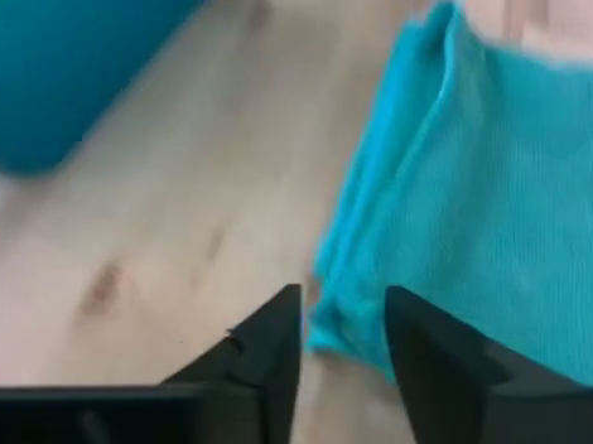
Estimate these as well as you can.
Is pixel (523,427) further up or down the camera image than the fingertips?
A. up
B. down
B
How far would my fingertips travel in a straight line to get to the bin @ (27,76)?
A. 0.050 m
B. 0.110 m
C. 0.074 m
B
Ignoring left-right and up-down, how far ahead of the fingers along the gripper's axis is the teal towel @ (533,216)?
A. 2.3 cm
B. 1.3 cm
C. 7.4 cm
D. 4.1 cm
D
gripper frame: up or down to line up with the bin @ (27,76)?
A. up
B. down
A
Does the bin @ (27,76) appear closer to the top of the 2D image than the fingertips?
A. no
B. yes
B
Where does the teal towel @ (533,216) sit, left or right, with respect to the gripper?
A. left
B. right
B
